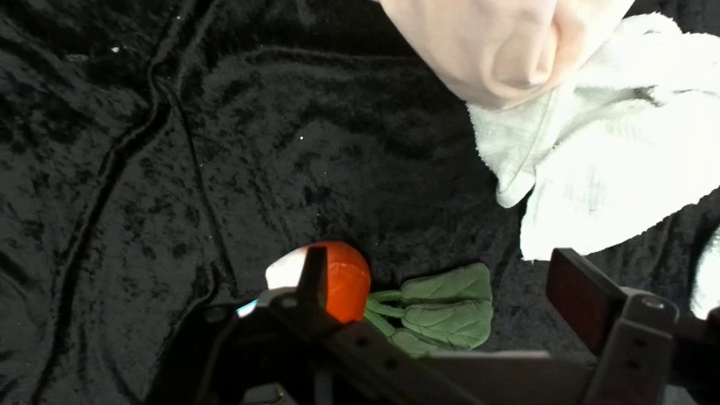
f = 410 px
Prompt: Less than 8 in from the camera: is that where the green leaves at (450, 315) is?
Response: no

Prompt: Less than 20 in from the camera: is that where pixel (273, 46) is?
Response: yes

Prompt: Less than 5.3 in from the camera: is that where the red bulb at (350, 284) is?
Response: no

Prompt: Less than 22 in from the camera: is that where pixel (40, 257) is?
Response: yes

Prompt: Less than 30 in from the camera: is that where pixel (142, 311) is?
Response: yes

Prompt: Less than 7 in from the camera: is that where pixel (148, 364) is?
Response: no

